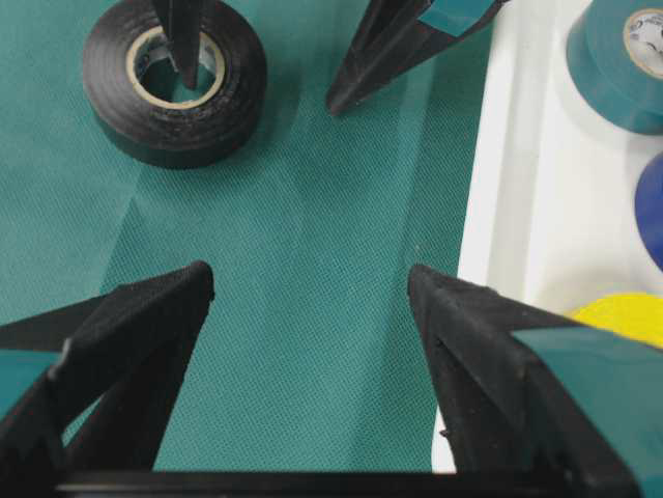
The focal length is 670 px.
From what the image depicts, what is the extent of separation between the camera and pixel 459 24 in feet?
0.713

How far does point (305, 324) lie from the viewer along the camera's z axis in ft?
0.847

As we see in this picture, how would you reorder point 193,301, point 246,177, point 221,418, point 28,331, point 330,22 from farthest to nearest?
point 330,22 > point 246,177 > point 221,418 > point 193,301 > point 28,331

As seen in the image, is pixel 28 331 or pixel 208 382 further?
pixel 208 382

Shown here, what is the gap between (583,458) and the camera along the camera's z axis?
7.8 cm

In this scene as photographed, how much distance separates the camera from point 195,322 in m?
0.145

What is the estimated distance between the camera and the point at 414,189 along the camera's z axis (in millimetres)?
282

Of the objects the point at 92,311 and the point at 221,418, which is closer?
the point at 92,311

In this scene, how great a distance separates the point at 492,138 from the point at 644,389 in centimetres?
17.6

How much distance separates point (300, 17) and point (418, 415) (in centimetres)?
17.7

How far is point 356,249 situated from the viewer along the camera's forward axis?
27.0 centimetres

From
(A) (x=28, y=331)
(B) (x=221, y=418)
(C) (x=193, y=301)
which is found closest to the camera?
(A) (x=28, y=331)

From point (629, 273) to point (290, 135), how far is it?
15.5cm

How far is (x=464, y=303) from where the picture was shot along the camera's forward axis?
11.8cm

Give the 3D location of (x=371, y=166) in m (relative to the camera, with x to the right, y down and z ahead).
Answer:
(0.018, -0.039, 0.282)

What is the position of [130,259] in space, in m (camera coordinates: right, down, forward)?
(-0.075, 0.000, 0.254)

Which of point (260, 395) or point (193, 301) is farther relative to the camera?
point (260, 395)

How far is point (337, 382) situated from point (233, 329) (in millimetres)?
44

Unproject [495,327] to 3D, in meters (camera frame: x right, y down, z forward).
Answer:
(0.026, 0.011, 0.105)

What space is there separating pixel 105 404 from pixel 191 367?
125mm

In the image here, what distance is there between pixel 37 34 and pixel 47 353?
22.5 cm

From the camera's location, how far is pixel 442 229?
279 millimetres

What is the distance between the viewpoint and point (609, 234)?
28.9 centimetres
